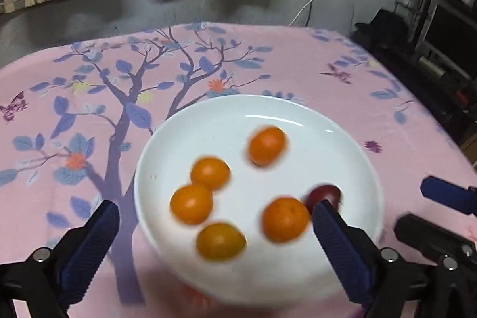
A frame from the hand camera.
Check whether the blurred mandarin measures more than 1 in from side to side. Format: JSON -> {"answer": true}
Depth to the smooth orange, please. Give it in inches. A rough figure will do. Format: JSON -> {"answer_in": 7}
